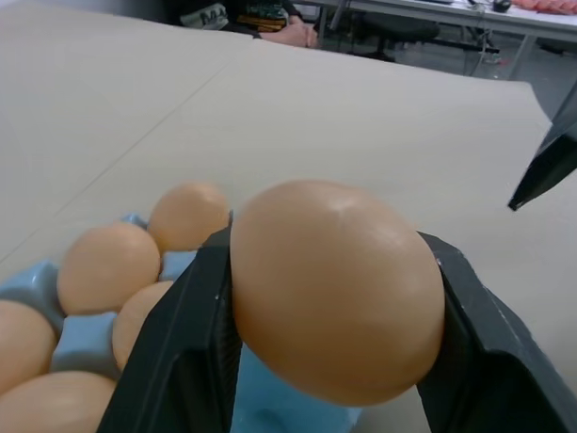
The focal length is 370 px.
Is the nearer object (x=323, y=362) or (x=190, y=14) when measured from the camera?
(x=323, y=362)

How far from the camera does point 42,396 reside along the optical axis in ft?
0.355

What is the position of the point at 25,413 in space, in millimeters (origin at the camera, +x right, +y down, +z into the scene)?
(-74, 56, 105)

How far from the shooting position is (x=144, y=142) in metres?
0.323

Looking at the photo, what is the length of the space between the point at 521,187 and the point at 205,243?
0.432 feet

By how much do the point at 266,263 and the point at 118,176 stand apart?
0.249m

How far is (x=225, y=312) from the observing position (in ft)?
0.218

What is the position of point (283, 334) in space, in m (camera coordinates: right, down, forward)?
(-0.001, 0.021, 0.067)

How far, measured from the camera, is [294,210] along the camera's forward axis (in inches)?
2.81

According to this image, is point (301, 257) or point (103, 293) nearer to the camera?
point (301, 257)

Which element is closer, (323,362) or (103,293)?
(323,362)

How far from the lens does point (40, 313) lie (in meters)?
0.156

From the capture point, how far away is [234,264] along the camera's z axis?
0.240ft

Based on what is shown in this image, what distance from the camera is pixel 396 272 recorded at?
66 mm

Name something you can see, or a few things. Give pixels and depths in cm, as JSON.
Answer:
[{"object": "egg", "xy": [336, 289], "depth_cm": 6.4}]

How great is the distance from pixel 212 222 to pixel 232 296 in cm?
11.7

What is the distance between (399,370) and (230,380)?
3.0 centimetres

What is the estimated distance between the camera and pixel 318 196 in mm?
73
